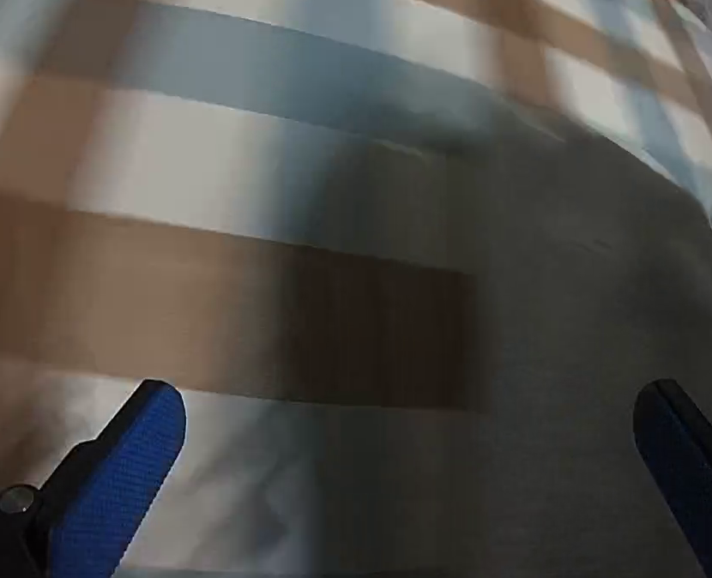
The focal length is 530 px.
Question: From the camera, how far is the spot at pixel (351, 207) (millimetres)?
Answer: 209

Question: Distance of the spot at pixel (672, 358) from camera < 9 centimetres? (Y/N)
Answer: N.

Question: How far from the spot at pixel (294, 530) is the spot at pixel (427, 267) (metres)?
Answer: 0.112

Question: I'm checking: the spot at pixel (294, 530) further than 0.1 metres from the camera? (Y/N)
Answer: Y.

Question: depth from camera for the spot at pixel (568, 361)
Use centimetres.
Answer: 20.6

